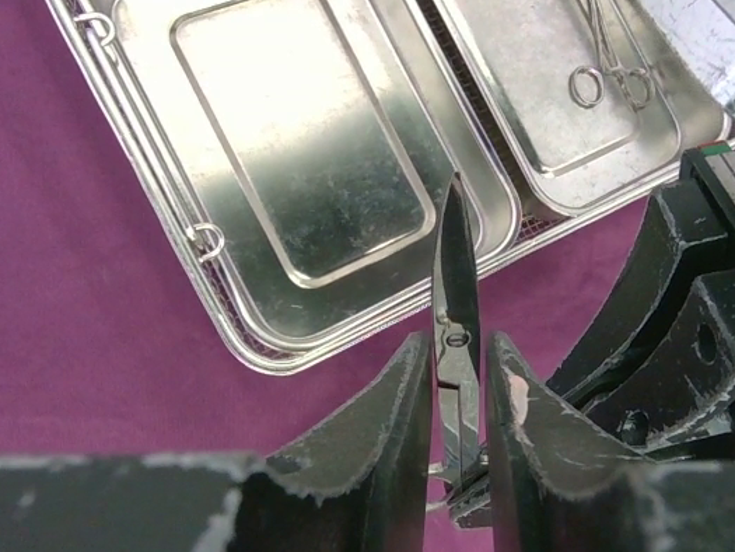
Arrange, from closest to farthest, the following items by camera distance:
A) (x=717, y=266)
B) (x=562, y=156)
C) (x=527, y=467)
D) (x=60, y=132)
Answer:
(x=527, y=467) → (x=717, y=266) → (x=60, y=132) → (x=562, y=156)

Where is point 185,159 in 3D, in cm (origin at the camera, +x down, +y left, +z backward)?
(-6.4, 9.8, -35.0)

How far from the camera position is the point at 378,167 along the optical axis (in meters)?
0.364

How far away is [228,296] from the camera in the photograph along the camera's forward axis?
0.962ft

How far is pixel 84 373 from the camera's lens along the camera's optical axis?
1.094ft

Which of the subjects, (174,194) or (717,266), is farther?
(174,194)

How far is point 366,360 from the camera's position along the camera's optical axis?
0.352 meters

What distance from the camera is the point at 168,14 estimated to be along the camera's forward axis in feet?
1.185

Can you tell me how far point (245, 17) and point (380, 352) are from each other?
212mm

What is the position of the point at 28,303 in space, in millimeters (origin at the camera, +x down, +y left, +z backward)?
(14, 169, -336)

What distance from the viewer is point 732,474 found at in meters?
0.030

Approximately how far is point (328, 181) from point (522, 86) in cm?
14.5

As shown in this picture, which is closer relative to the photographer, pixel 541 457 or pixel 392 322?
pixel 541 457

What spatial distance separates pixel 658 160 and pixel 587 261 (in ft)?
0.301

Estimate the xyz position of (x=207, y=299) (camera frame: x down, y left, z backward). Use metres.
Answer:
(0.010, 0.068, -0.278)

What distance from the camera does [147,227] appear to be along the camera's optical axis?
0.349 metres

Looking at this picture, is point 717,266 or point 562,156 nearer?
point 717,266

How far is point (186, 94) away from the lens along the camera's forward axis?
0.356 m

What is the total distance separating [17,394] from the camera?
32.8 centimetres

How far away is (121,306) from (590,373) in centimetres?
26.5

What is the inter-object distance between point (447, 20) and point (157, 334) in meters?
0.237

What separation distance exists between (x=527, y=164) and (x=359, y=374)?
15.3 centimetres

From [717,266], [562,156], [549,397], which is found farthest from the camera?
[562,156]
